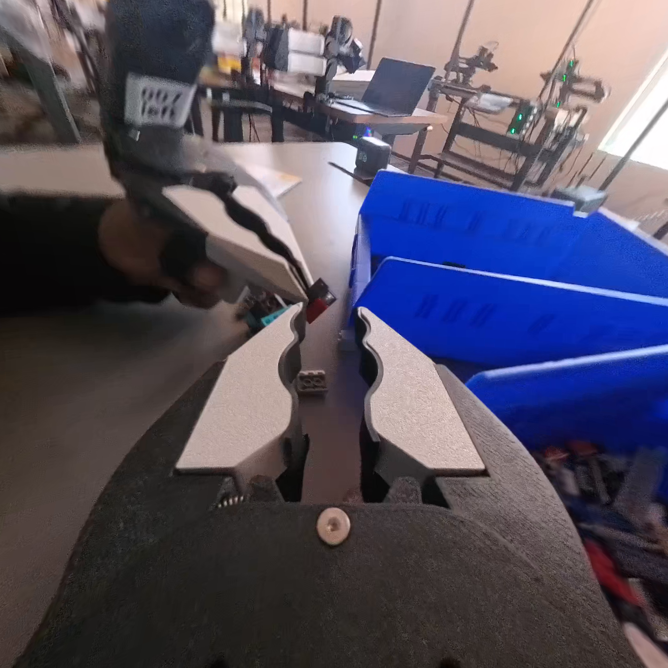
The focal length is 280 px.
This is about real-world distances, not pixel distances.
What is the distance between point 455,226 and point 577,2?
3827mm

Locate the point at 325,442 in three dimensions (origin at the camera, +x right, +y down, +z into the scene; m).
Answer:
(-0.006, 0.077, 0.199)

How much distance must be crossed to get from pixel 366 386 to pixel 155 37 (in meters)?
0.25

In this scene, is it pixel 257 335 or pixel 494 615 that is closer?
pixel 494 615

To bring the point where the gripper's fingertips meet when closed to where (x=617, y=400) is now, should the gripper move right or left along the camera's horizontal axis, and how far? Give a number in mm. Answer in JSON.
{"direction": "right", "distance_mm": 186}

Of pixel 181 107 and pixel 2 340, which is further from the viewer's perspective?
pixel 2 340

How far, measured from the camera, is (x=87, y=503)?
0.16m

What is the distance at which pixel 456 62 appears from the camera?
8.014 ft

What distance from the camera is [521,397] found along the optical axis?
14.2cm

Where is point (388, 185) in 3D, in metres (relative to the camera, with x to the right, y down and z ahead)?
(0.067, -0.182, 0.344)

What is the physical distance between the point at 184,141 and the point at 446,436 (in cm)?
24.1

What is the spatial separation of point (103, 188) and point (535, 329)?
0.60 metres

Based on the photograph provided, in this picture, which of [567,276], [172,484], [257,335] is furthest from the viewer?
[567,276]

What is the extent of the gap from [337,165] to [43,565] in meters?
0.76

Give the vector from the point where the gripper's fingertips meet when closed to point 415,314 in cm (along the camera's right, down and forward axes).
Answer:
(6.7, -0.1, 7.3)

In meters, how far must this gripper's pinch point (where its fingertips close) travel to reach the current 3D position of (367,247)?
0.17

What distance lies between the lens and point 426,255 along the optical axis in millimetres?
394

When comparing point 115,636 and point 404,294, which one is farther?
point 404,294

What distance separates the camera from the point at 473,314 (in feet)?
0.72

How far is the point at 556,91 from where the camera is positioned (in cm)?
221.3

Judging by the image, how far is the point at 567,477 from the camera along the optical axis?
195 millimetres

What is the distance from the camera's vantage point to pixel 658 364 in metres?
0.16

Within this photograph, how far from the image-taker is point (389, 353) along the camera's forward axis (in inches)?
3.95

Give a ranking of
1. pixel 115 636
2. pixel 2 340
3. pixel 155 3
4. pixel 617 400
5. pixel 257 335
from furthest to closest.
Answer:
pixel 2 340, pixel 617 400, pixel 155 3, pixel 257 335, pixel 115 636

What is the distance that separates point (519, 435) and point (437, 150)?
4134 mm

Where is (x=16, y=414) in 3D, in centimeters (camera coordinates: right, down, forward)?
(-21.1, 5.4, 18.7)

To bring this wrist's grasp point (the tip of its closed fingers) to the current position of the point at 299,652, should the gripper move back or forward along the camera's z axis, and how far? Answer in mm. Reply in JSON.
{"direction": "back", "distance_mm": 115}
